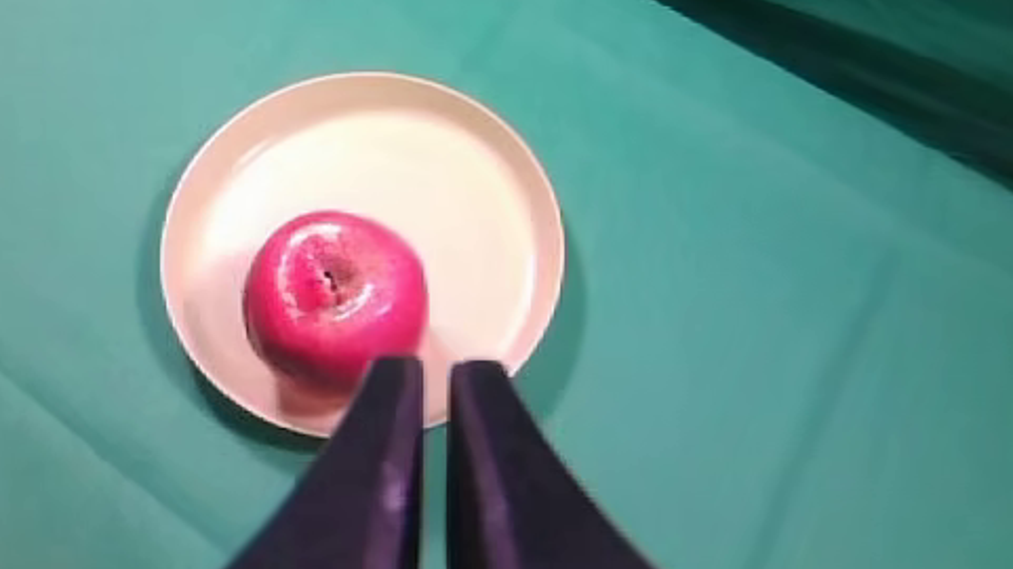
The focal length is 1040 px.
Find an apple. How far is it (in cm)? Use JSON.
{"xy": [333, 293], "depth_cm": 41.1}
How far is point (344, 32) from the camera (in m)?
0.569
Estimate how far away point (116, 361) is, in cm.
47.2
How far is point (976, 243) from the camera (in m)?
0.507
